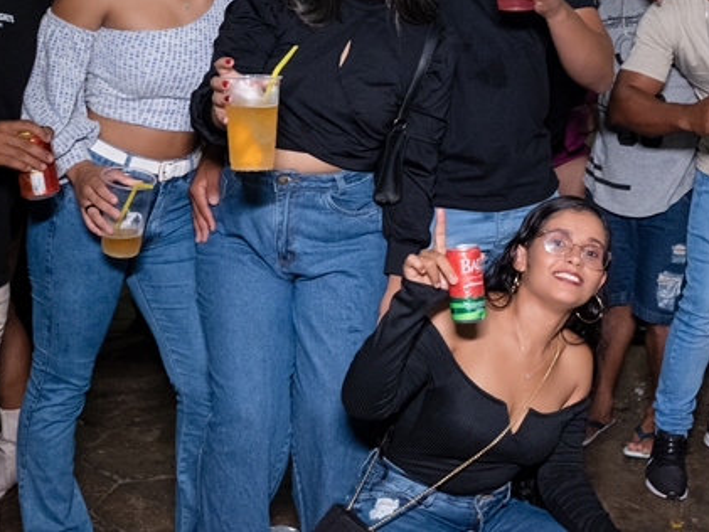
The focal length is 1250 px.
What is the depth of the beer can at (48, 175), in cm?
229.0
